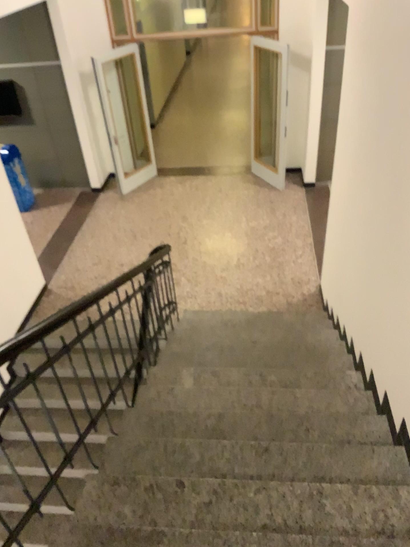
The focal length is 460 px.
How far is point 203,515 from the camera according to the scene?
203 centimetres

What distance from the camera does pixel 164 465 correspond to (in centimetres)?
235

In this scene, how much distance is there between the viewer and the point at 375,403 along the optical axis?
2.77 metres

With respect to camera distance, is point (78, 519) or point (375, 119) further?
point (375, 119)

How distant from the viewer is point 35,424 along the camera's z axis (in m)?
1.95

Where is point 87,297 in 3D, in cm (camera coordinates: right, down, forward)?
(-59, 12, 230)

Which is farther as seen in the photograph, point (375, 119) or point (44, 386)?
point (375, 119)

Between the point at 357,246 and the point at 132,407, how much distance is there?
1.90m

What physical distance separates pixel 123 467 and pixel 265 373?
1481 mm

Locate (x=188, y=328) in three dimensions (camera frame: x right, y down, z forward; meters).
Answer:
(-0.17, 0.56, 4.74)

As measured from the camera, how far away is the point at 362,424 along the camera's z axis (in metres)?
2.67

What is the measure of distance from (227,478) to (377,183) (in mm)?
1880

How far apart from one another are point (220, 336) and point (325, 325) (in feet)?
3.57

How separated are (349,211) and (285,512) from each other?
230 cm

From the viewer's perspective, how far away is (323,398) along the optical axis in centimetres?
303

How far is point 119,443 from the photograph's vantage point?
8.29ft

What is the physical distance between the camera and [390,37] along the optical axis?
2.47m

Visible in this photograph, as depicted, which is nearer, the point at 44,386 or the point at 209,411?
the point at 44,386

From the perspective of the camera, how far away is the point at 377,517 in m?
1.92

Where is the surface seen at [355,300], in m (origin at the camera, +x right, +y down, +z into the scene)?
(1.09, 0.19, 3.32)

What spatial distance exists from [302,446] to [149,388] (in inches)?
48.6
